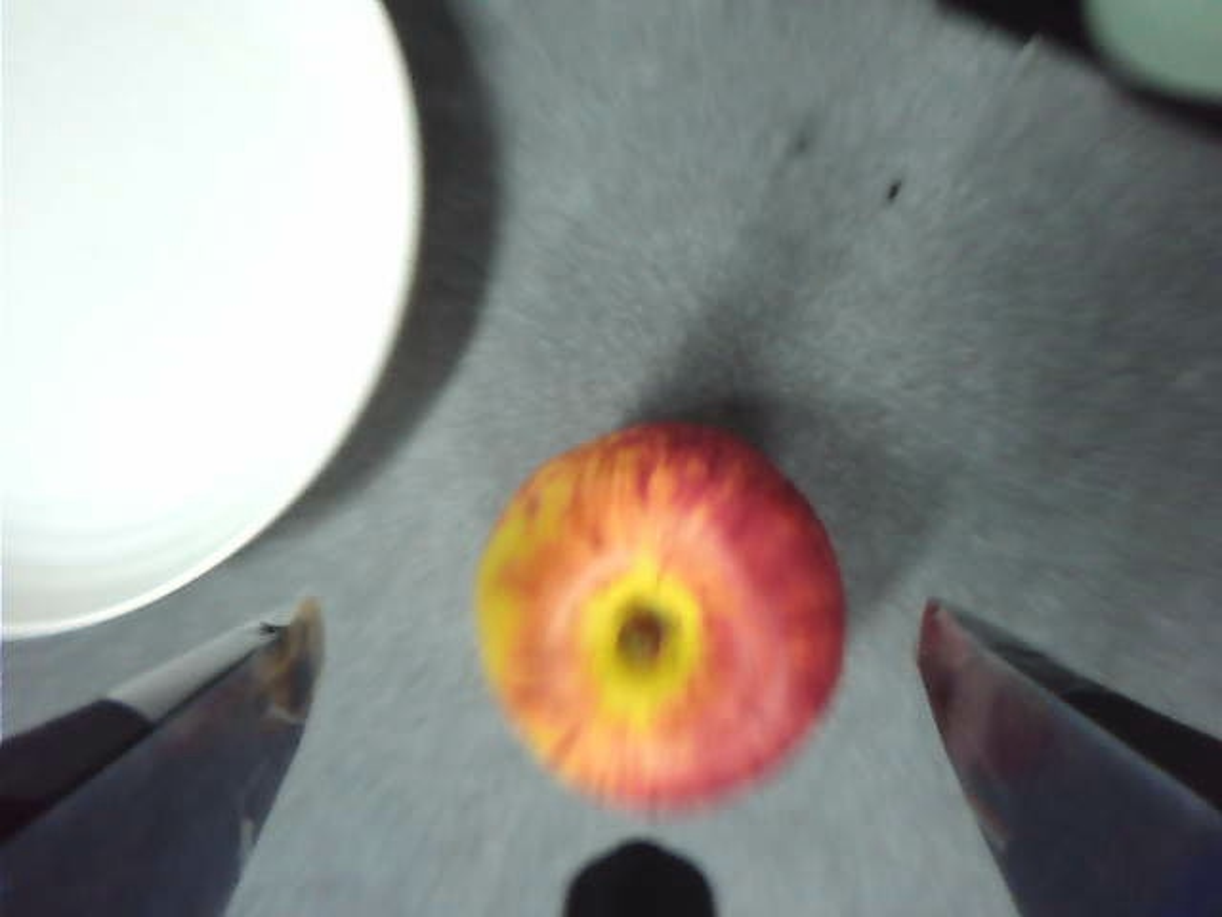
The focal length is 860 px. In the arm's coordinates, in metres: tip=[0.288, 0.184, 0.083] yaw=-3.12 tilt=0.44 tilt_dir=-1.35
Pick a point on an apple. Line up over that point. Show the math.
Apple: pixel (659, 612)
Going straight down, the gripper lands at: (632, 612)
Error right in the picture ≈ 0.004 m
Error up in the picture ≈ 0.000 m
Picture right, in the arm's axes = (cos(yaw), sin(yaw)) = (cos(-3.12), sin(-3.12)) = (-1.000, -0.022)
Picture up, in the arm's axes = (-sin(yaw), cos(yaw)) = (0.022, -1.000)
Move = error right × picture right + error up × picture up = 0.004 × (-1.000, -0.022) + 0.000 × (0.022, -1.000) = (-0.004, 0.000) m
New position = tip + move = (0.288, 0.184) + (-0.004, 0.000) = (0.284, 0.184) m
Distance to move = √((-0.004)² + 0.000²) = 0.004 m
Lined up before the move (within 0.02 m)? 0.004 < 0.02, so yes
